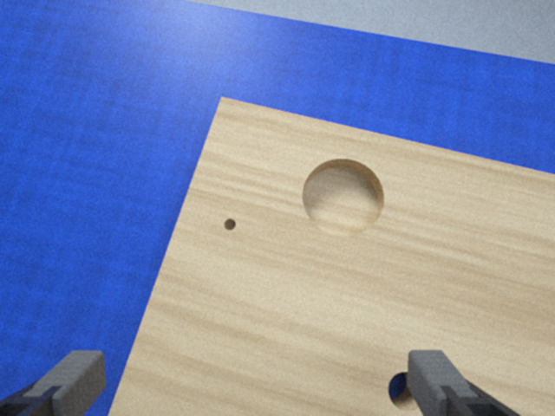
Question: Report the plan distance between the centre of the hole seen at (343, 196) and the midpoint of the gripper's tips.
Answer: Around 72 mm

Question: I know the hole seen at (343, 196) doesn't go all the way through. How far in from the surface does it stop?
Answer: Around 11 mm

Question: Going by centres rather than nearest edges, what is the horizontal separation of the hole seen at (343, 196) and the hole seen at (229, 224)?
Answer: Around 48 mm

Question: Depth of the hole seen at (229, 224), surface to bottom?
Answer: Around 9 mm

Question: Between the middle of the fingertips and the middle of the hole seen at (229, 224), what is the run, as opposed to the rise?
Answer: Around 54 mm

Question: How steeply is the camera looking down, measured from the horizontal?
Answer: Around 75 degrees

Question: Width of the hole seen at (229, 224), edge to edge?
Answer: Around 5 mm

